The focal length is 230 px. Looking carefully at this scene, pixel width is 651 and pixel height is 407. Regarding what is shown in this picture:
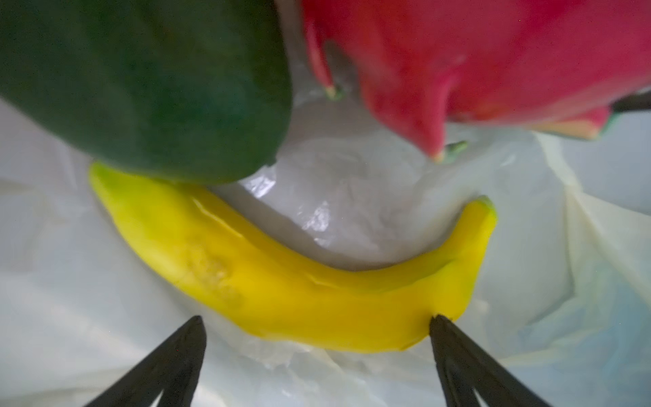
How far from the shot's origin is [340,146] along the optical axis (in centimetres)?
10.3

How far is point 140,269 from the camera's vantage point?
0.104m

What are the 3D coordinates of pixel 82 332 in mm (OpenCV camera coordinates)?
(-110, 59, 106)

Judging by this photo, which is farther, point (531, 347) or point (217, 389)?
point (531, 347)

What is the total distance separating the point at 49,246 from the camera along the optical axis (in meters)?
0.097

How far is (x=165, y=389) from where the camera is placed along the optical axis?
0.258 ft

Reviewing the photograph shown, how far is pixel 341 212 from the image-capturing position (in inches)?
4.29

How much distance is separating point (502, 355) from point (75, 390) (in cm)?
23.7

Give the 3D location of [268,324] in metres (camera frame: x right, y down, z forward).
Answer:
(-0.021, 0.049, 0.093)

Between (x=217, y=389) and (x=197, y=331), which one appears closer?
(x=197, y=331)

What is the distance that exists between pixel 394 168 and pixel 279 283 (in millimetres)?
70

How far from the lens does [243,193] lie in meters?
0.102

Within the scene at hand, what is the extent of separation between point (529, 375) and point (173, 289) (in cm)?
22.2

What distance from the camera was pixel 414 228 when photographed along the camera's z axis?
0.381 ft

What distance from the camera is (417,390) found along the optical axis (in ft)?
0.460

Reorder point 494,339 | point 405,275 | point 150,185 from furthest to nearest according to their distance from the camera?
point 494,339 → point 405,275 → point 150,185

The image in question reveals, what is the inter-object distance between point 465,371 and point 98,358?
0.159m

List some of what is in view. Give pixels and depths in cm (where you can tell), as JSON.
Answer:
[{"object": "dark green avocado", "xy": [141, 88]}, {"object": "banana", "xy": [317, 292], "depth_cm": 9.5}, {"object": "dragon fruit", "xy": [493, 63]}]
